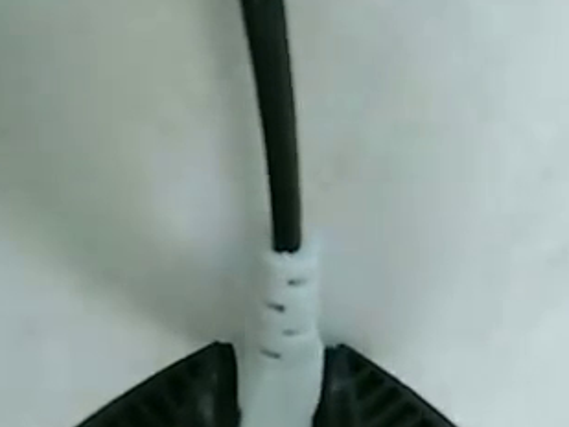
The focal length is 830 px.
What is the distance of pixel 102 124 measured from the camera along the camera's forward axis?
107mm

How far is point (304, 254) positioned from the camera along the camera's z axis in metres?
0.111

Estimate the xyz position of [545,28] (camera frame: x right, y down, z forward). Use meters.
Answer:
(0.028, -0.020, 0.091)

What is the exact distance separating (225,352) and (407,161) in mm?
41

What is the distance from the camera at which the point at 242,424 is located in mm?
122

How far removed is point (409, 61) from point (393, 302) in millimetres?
34

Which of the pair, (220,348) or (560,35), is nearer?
(560,35)

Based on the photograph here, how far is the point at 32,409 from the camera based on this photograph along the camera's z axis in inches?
5.47

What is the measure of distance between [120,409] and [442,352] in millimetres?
45

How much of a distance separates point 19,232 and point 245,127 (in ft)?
0.127

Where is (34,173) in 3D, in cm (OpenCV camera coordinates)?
(-3.4, -0.5, 11.3)

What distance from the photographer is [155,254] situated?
11.7cm

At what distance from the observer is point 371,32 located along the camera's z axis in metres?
0.094

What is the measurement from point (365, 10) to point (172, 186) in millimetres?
35

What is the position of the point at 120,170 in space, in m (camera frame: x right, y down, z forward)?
(-0.022, -0.006, 0.110)

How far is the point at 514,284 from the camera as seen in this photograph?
10.9 cm

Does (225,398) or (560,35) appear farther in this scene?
(225,398)

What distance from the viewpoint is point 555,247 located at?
0.106 m

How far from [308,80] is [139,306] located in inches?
1.77

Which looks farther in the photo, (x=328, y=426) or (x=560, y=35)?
(x=328, y=426)

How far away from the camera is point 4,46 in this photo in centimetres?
10.4
